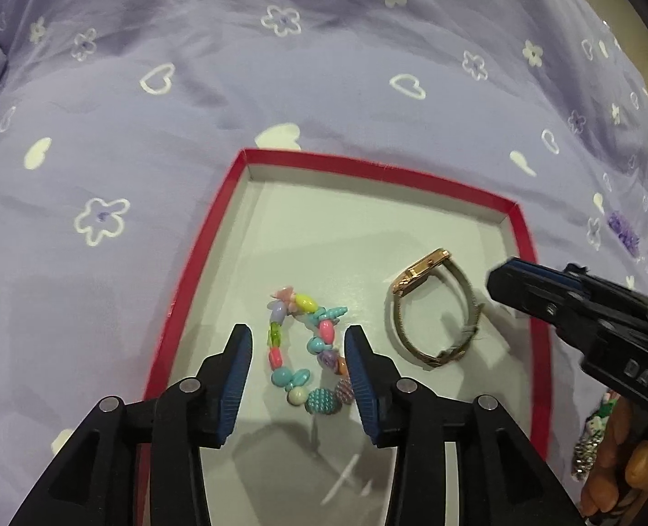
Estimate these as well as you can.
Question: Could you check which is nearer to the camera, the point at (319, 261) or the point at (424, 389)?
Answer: point at (424, 389)

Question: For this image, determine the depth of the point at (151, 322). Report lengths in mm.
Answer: 128

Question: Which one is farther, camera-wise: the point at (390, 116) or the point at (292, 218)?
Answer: point at (390, 116)

